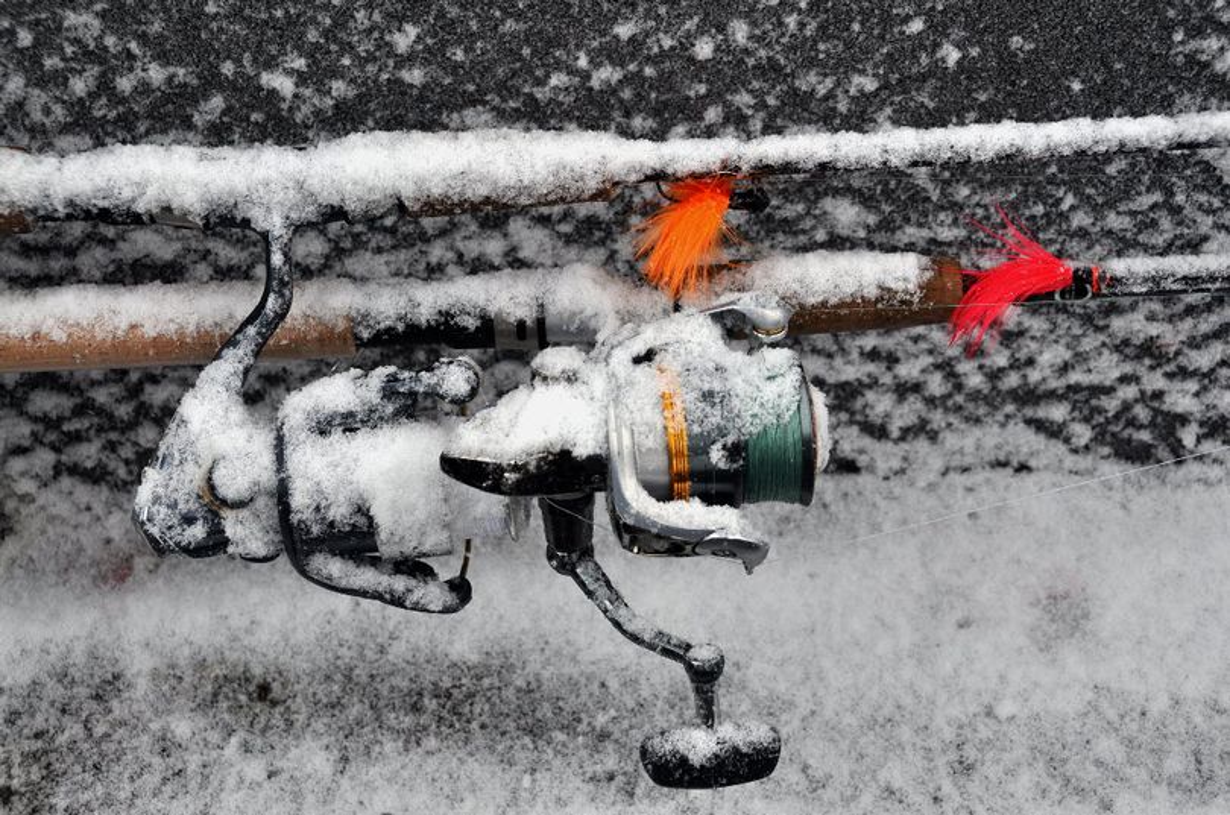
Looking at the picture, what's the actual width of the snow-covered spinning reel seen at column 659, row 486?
It's about 10.6 cm across.
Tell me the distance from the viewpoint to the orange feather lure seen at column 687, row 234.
Approximately 45.6 cm.
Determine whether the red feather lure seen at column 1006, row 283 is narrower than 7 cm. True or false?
True
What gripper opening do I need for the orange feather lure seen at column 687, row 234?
Around 2.6 cm across.
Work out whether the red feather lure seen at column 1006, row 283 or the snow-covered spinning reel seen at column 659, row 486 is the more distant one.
The red feather lure is farther.
